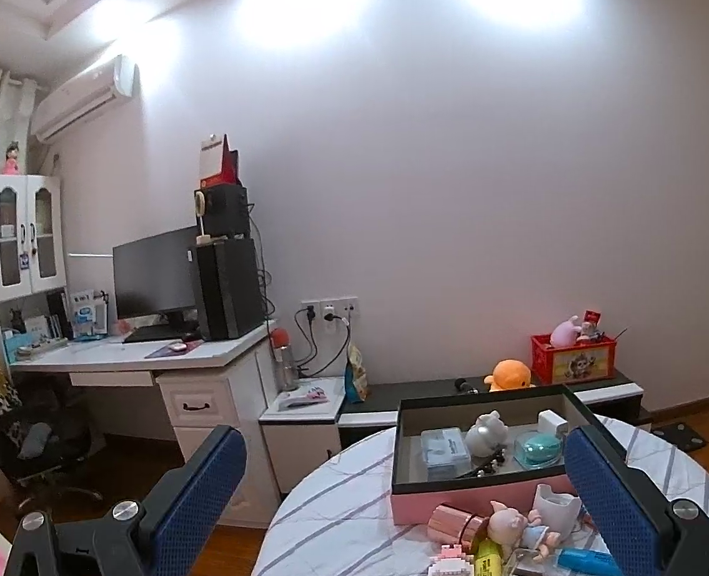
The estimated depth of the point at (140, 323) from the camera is 1.77 m.
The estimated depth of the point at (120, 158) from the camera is 1.76 m.
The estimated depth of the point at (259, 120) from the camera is 1.61 m.
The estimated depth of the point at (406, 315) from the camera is 1.61 m.
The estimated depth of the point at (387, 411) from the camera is 1.37 m.
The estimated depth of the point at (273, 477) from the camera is 1.36 m.
